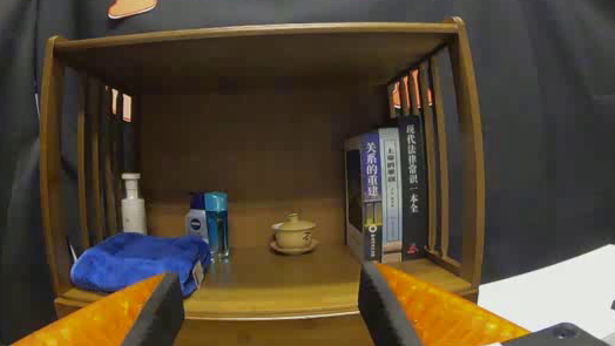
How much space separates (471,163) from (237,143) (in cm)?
50.3

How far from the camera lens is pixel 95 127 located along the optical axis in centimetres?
58.9

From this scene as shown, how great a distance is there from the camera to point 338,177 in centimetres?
84.5

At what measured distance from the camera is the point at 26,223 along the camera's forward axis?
99.1 centimetres

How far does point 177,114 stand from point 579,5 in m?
1.701

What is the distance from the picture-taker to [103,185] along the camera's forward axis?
0.630 metres

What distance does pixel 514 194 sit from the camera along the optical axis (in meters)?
1.383

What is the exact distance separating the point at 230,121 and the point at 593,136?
1.431 metres

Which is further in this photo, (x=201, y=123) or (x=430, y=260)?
(x=201, y=123)

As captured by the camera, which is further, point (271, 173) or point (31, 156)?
point (31, 156)

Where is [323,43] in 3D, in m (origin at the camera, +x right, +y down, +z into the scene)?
(0.027, -0.222, 0.551)

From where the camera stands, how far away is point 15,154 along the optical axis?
100.3cm

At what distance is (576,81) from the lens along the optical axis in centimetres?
131.2

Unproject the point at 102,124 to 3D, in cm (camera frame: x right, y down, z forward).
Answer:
(-36.7, -9.1, 61.8)

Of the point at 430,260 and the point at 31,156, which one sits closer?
the point at 430,260

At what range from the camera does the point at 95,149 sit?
57.6cm

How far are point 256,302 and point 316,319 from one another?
9.2cm
